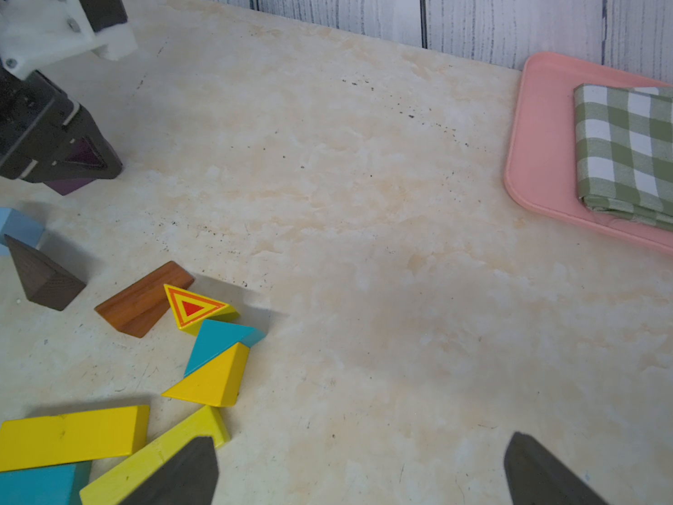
lateral correction for the yellow bar at (74, 437) (cm; positive means right): -20
the teal triangle at (220, 335) horizontal offset from tool tip (cm; use signs: + is right): -11
fingertip plane to the patterned yellow triangle at (193, 306) (cm): 13
the patterned yellow triangle at (193, 306) horizontal side vs hand: left
side shift to align with the plain yellow triangle at (211, 386) (cm; count right as positive): -11
